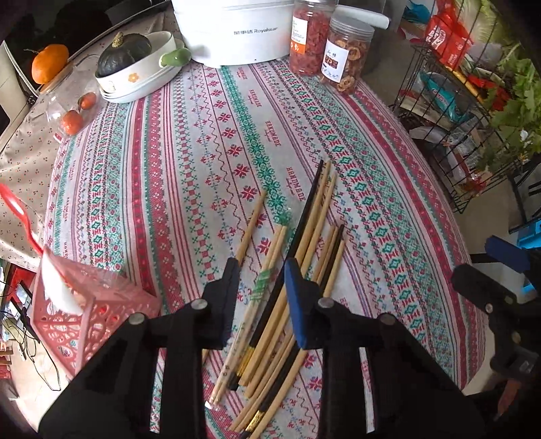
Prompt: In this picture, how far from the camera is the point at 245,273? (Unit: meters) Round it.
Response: I'd say 0.18 meters.

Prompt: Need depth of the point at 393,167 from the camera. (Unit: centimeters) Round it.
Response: Roughly 21 centimeters from the viewpoint.

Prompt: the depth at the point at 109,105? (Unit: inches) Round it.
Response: The point at 109,105 sits about 11 inches away.

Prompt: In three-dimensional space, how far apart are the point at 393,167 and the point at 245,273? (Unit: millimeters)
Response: Roughly 207 millimeters in a straight line.

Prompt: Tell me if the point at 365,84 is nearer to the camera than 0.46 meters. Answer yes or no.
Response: yes

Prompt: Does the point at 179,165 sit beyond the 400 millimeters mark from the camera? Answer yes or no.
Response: no

